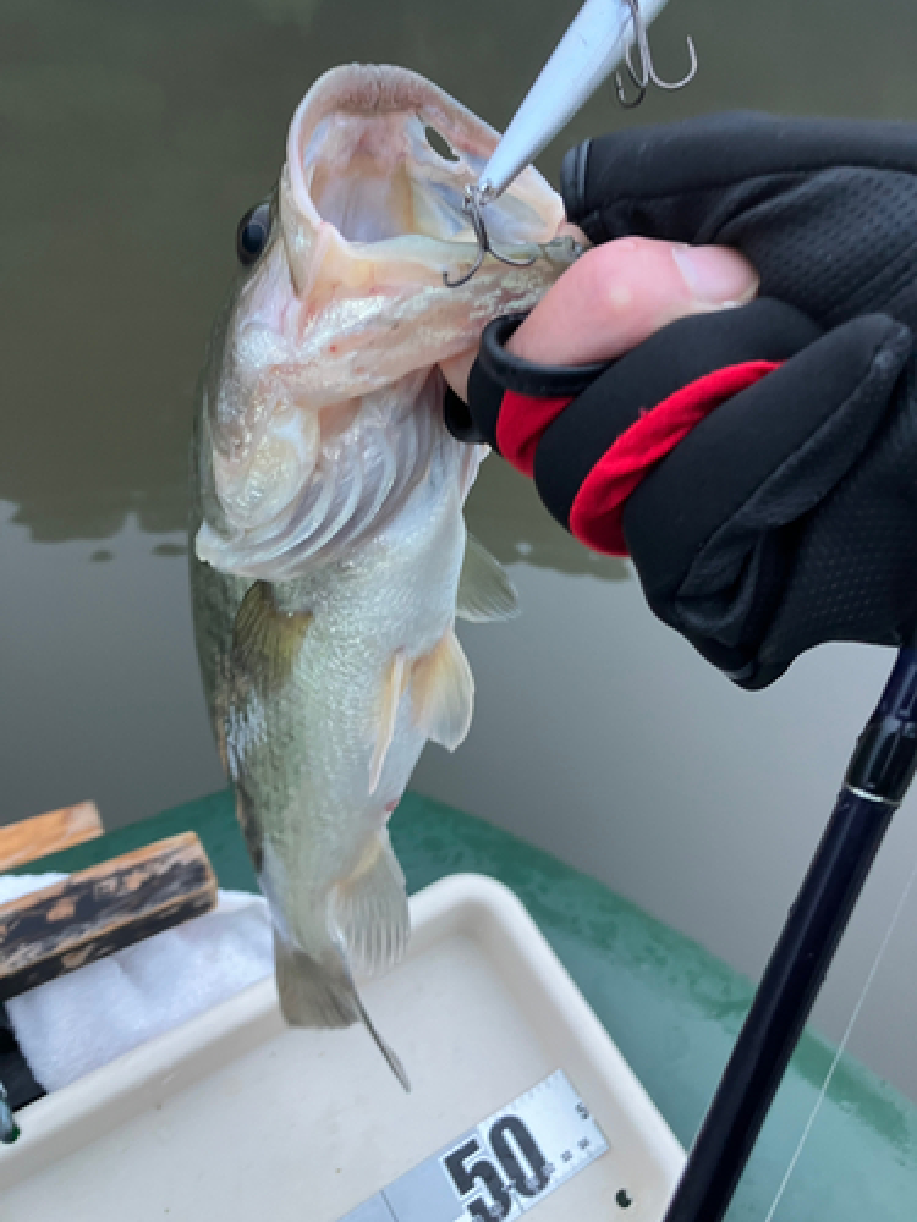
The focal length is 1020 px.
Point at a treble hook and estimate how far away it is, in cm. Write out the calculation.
Location: (480, 233)
Edge pixels: (473, 274), (478, 184)
Apparent size = sqrt((478 - 473)^2 + (274 - 184)^2) = 90 px
Actual size: about 2.2 cm
Depth = focal length * actual size / apparent size = 1020 * 2.2 / 90 = 24.9 cm
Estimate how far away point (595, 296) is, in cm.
22.2
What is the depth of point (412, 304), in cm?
26.6
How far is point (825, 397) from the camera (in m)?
0.209
